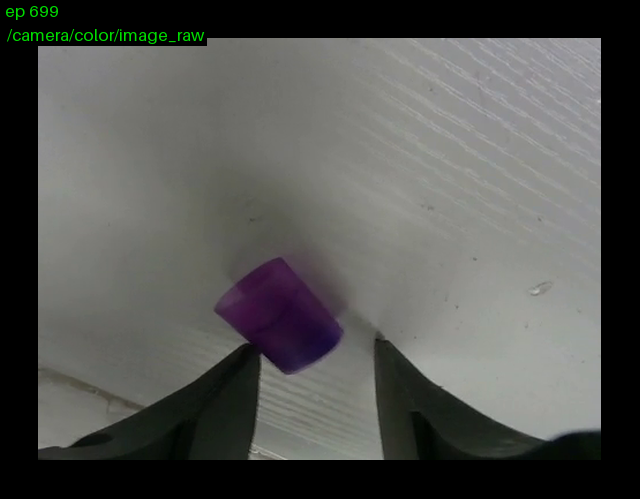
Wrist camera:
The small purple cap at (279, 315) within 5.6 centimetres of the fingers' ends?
yes

